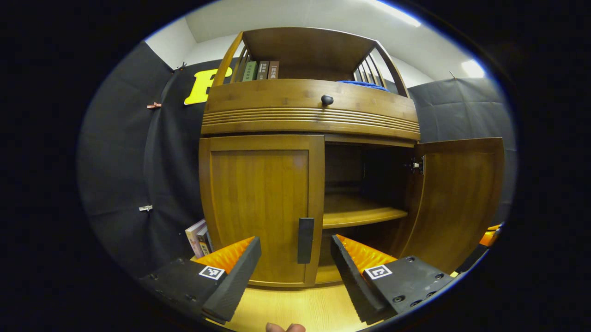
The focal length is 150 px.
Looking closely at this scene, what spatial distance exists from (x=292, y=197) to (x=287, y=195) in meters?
0.01

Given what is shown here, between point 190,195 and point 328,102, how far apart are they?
0.86 m

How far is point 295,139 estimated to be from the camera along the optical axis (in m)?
0.29

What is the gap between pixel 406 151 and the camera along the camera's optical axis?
0.34m

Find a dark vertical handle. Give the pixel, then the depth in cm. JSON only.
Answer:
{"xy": [305, 240], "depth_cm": 27.6}

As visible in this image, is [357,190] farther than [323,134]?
Yes

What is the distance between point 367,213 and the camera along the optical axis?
0.37m

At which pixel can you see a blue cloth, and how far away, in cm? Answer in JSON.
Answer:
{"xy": [362, 84], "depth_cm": 37.0}

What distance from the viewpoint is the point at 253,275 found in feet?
1.05

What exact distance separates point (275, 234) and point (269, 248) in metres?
0.05

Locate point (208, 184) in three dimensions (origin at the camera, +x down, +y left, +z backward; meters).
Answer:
(0.039, 0.192, -0.287)

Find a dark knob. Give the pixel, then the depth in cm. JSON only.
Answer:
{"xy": [327, 99], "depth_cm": 27.5}

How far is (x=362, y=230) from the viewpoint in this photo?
0.62 metres

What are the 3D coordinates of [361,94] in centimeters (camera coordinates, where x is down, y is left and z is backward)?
(-20.6, -16.2, -29.4)

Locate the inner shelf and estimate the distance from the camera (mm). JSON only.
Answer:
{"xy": [359, 214], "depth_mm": 370}

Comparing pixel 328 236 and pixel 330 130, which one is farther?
pixel 328 236

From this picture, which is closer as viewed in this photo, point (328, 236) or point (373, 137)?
point (373, 137)

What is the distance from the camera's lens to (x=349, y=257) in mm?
93

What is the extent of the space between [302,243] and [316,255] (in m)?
0.10

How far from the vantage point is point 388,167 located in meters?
0.44

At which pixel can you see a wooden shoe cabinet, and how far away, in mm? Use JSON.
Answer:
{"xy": [310, 115], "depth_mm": 292}

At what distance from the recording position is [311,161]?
0.30 meters
